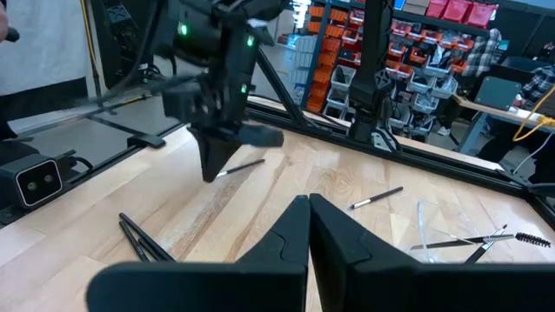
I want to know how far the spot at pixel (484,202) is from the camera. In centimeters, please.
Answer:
53.9 centimeters, roughly.
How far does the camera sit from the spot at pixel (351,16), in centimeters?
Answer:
Estimated at 214.7 centimeters.
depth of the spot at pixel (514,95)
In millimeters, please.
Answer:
That's 1796 millimeters.
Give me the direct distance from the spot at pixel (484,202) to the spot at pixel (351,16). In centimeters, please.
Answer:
I'd say 199.2 centimeters.
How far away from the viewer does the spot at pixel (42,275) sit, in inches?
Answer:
Estimated at 10.1 inches.
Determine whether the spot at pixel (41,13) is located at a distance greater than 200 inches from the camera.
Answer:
no
